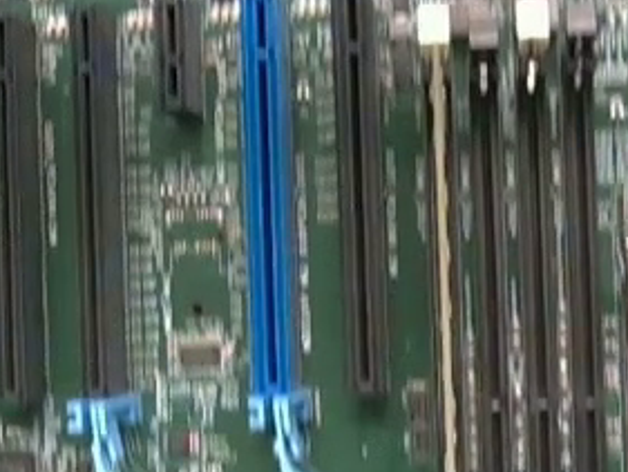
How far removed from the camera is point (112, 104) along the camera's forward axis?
212 millimetres

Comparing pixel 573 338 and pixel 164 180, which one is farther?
pixel 164 180

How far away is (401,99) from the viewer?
202 millimetres

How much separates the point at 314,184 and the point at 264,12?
0.129 ft

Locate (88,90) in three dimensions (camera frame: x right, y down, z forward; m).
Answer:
(-0.052, -0.033, 0.210)

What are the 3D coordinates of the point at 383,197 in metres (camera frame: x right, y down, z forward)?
(0.016, -0.008, 0.199)

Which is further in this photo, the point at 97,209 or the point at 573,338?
the point at 97,209

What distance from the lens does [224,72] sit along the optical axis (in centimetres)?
21.0

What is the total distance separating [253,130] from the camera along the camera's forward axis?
0.20 meters

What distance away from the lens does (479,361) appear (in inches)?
7.56

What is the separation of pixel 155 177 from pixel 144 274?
2.3cm

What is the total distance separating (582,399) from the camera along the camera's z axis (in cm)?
18.7

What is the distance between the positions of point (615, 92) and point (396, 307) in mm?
68

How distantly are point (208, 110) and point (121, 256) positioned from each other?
4.0cm

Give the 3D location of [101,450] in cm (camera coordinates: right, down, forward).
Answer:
(-4.6, 4.7, 19.3)

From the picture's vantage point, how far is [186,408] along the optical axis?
205mm

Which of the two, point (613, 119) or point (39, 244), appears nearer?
point (613, 119)

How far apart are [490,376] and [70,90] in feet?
0.39

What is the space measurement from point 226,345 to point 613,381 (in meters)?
0.09

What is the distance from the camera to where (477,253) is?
19.4 cm

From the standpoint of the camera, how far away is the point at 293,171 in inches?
8.02
